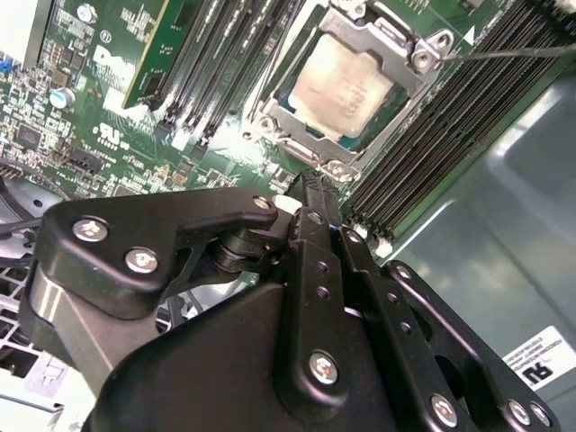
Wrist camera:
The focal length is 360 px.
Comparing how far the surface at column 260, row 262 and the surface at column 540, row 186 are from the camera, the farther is the surface at column 540, row 186.
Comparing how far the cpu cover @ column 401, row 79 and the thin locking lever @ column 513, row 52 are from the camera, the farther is the cpu cover.
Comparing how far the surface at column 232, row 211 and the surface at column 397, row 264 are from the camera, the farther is the surface at column 397, row 264.
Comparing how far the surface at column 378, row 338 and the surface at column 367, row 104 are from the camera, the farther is the surface at column 367, row 104.
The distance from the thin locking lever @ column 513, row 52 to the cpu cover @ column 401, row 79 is 2.0 in.
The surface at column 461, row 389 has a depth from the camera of 3.6 in.
